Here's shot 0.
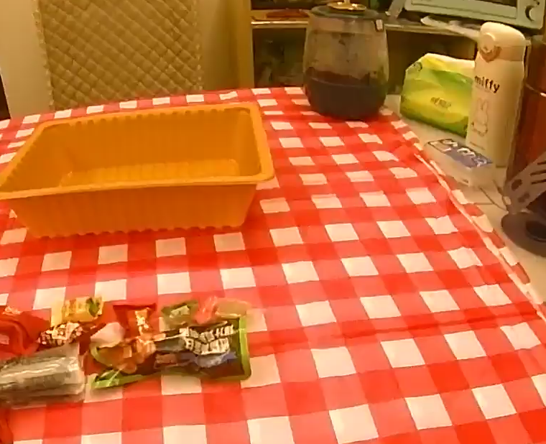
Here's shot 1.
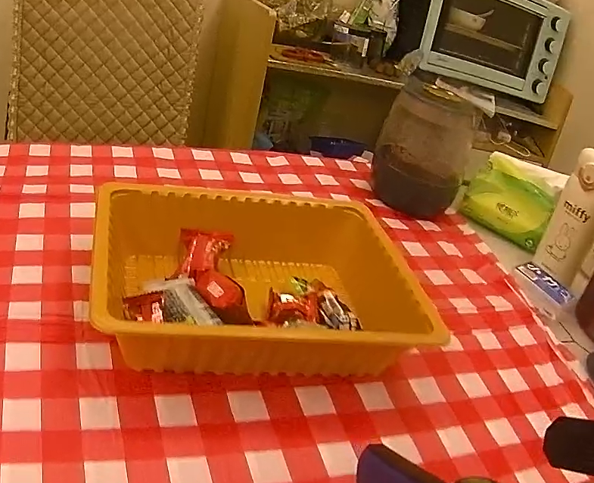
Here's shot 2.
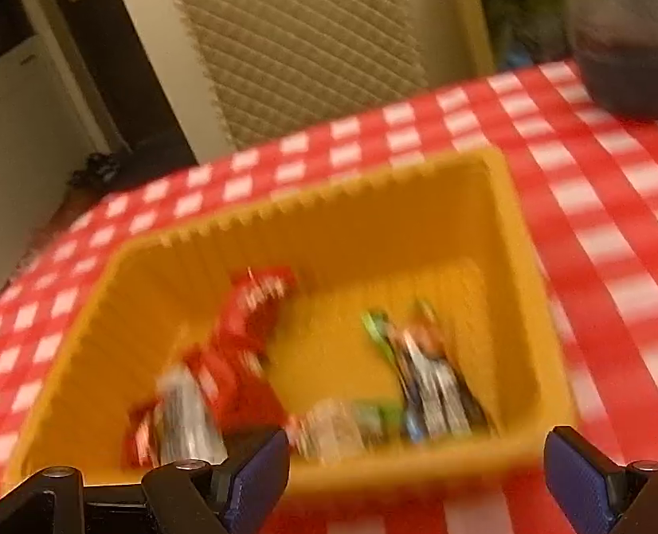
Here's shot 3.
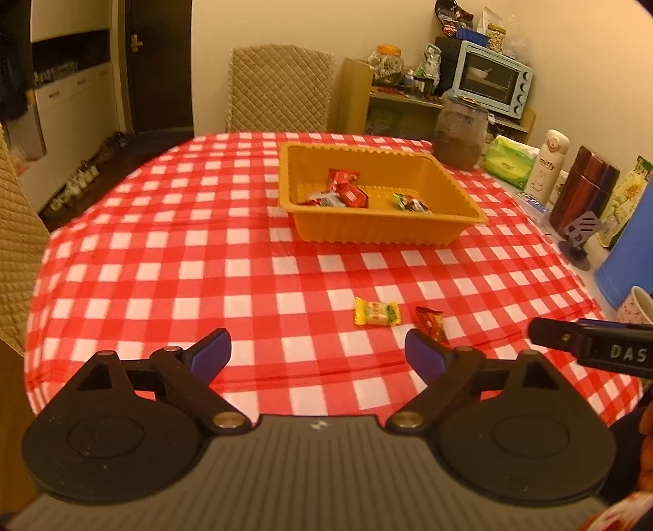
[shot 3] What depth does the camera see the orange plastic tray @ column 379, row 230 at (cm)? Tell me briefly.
Somewhere near 37.1 cm.

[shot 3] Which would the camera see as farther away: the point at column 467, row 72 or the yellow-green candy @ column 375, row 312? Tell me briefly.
Farther: the point at column 467, row 72

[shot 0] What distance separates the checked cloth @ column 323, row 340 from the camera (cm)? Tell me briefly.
Estimated at 39.5 cm.

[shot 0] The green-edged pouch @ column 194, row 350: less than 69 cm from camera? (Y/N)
Y

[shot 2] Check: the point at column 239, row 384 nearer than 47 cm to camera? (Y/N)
Y

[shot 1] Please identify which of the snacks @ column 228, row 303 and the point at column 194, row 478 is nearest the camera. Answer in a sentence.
The point at column 194, row 478 is nearer.

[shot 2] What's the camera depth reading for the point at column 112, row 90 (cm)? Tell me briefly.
309.3 cm.

